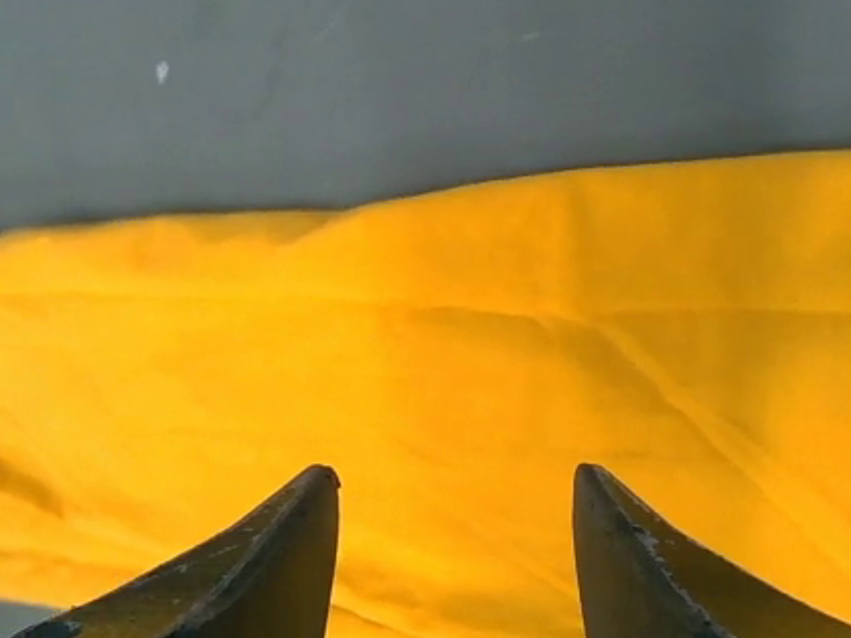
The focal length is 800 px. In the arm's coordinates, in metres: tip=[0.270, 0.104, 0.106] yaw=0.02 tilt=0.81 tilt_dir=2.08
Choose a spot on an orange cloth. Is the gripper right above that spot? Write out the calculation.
Orange cloth: pixel (845, 357)
Going straight down, the gripper lands at: (591, 398)
Offset right in the image ≈ 0.065 m
Offset up in the image ≈ 0.018 m
Image right, in the arm's axes = (cos(yaw), sin(yaw)) = (cos(0.02), sin(0.02)) = (1.000, 0.020)
Image up, in the arm's axes = (-sin(yaw), cos(yaw)) = (-0.020, 1.000)
Move = offset right · image right + offset up · image up = 0.065 · (1.000, 0.020) + 0.018 · (-0.020, 1.000) = (0.065, 0.019) m
New position = tip + move = (0.270, 0.104) + (0.065, 0.019) = (0.335, 0.123) m
Distance to move = √(0.065² + 0.019²) = 0.068 m
Lined up (within 0.02 m)? 0.068 ≥ 0.02, so no
